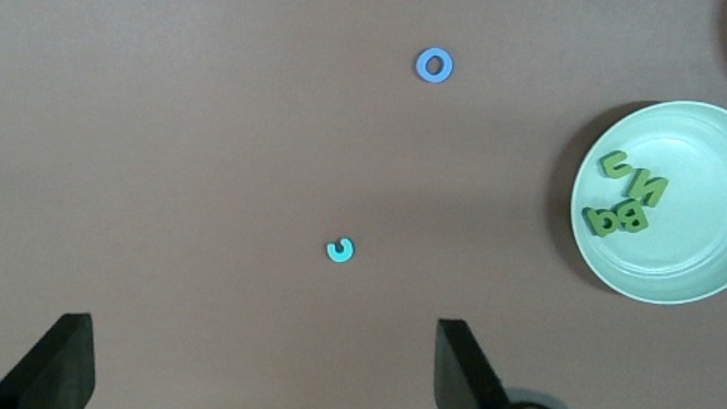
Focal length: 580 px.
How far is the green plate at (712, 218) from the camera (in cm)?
56.8
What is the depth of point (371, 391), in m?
0.60
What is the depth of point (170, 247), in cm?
58.6
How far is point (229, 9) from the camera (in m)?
0.56
